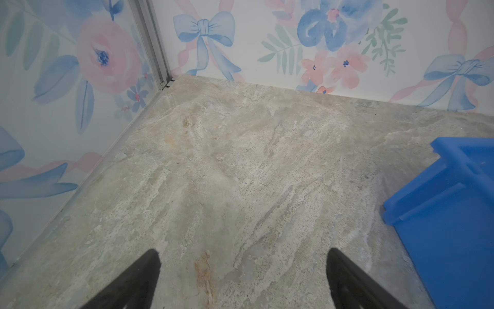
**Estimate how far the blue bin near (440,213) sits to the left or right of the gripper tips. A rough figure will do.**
8 inches to the right.

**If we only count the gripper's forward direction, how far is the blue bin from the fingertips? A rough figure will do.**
Around 3 inches.

